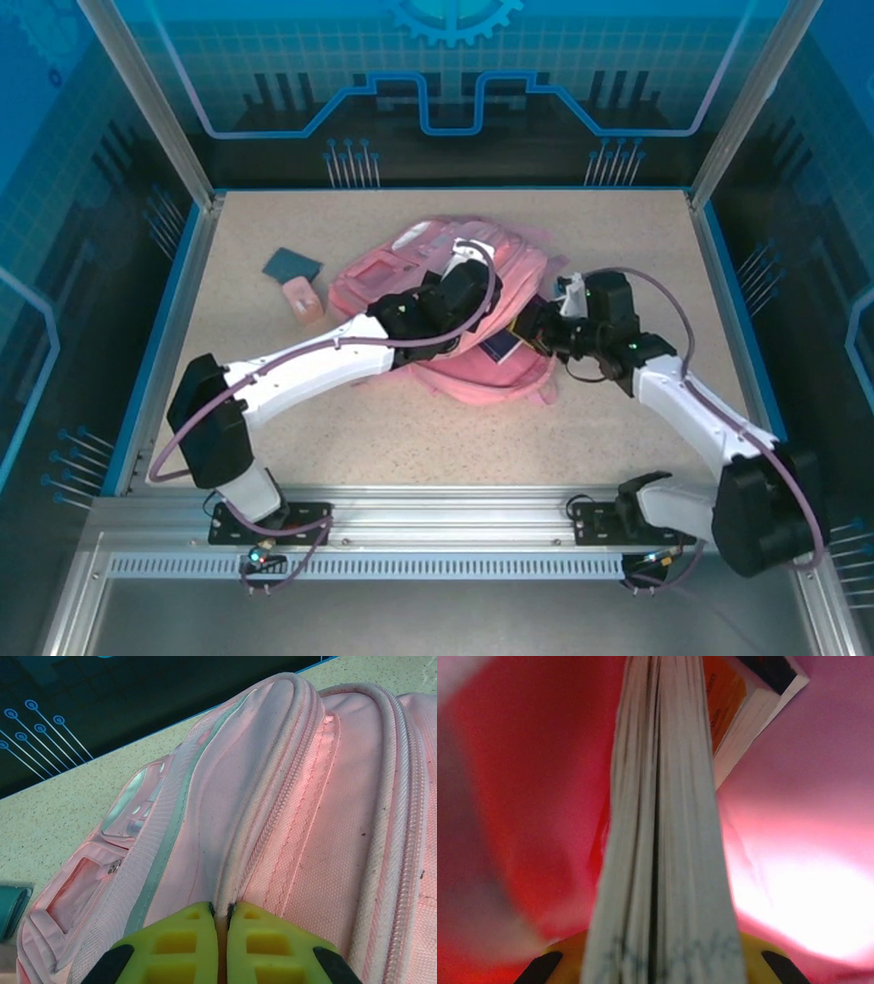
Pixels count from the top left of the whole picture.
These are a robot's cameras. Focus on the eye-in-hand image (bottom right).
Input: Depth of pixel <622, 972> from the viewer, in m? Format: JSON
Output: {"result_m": 0.05}
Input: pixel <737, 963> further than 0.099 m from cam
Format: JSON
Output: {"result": false}
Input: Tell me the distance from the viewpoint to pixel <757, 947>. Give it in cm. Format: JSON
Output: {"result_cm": 6}
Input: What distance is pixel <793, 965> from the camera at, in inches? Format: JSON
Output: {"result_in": 2}
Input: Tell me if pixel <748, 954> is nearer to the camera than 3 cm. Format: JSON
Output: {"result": false}
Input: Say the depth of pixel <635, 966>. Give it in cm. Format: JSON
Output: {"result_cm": 6}
